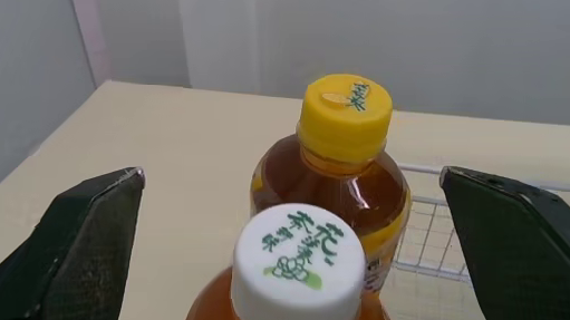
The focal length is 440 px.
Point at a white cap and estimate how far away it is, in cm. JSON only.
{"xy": [300, 261], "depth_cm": 7.6}
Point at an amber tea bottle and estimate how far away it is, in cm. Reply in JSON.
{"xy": [335, 166], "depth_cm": 14.0}
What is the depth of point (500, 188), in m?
0.080
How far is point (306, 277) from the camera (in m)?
0.074
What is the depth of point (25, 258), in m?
0.063
